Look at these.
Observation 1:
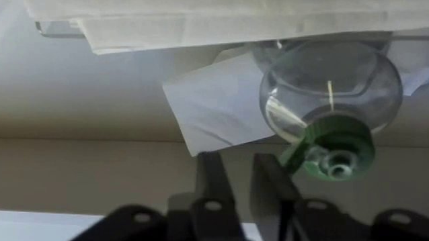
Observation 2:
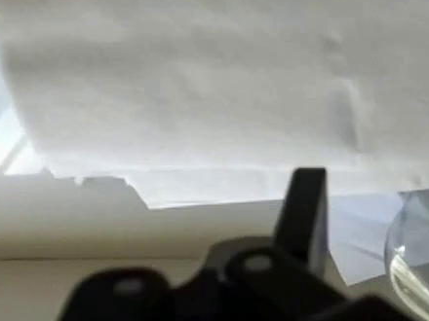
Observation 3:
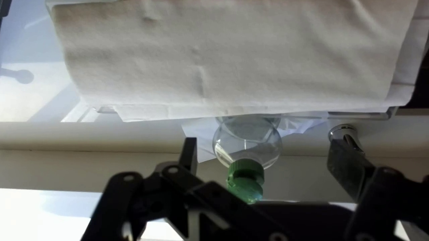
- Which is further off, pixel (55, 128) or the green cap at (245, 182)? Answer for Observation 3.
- Pixel (55, 128).
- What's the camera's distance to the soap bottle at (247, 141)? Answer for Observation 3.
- 0.220 metres.
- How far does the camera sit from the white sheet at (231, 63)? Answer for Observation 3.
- 0.172 metres.
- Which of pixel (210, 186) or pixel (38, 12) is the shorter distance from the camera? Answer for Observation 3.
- Pixel (210, 186).
